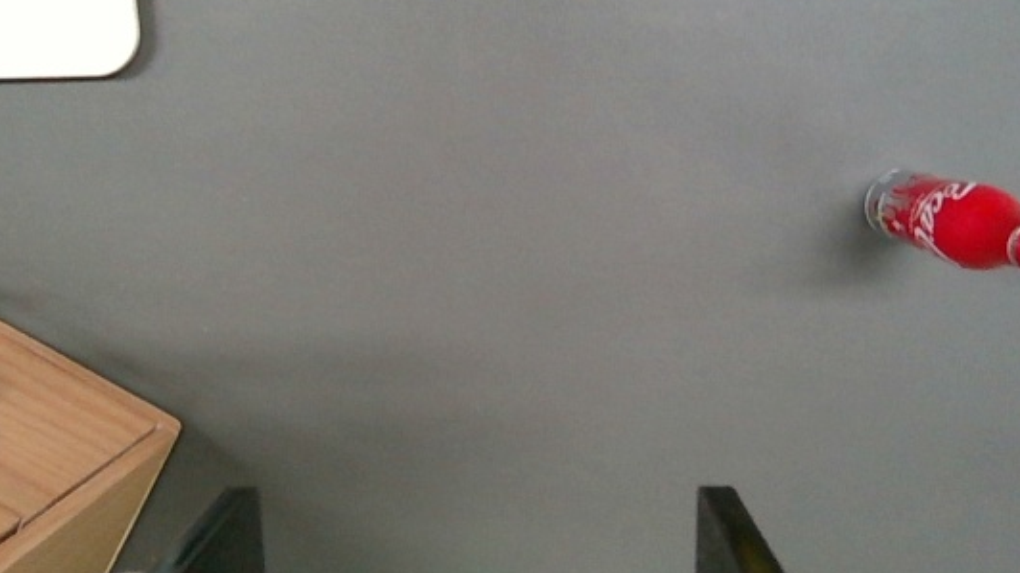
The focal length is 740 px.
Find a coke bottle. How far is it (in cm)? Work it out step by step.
Pixel: (974, 227)
Opposite edges: (967, 268), (984, 185)
Apparent size = √((984 - 967)² + (268 - 185)²) = 85 px
Actual size ≈ 5.1 cm
Distance = focal length · actual size / apparent size = 740 · 5.1 / 85 = 44.4 cm
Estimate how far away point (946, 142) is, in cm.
54.2
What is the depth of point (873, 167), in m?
0.55
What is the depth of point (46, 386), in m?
0.55
